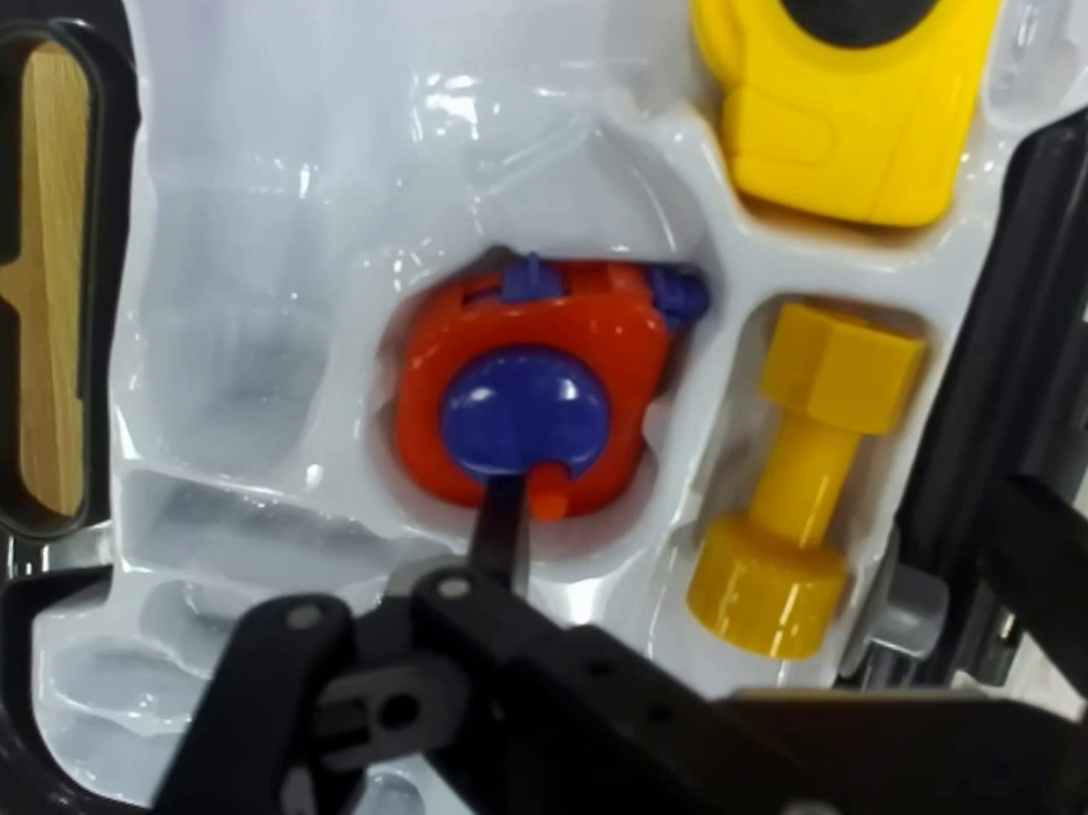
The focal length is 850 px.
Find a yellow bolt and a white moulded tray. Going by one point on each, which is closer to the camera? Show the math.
Yellow bolt: at (841, 366), depth ~ 14.2 cm
White moulded tray: at (395, 126), depth ~ 18.1 cm
Compare the depths: 14.2 < 18.1
Closer: yellow bolt
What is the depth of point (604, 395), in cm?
16.2
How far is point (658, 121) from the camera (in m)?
0.14
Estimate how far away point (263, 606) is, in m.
0.11
